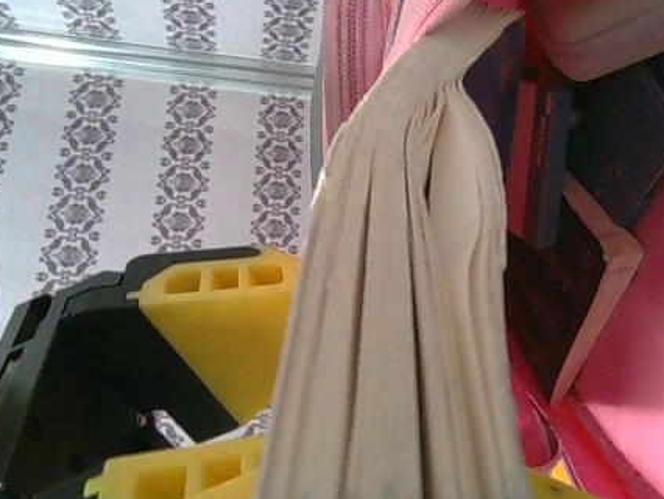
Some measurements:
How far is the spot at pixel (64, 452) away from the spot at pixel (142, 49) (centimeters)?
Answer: 87.1 cm
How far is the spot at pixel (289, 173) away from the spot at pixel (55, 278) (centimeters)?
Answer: 34.9 cm
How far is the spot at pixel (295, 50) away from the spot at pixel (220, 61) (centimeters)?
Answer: 11.6 cm
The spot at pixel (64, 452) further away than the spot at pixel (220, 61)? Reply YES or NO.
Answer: NO
